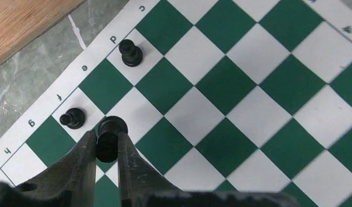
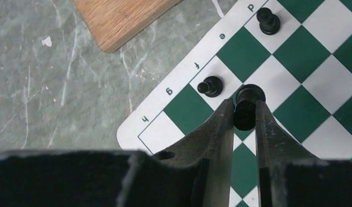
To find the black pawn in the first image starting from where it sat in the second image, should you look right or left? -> left
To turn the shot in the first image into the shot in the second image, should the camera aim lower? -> yes
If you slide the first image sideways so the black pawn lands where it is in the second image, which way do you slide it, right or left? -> right
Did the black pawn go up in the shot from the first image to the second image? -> yes
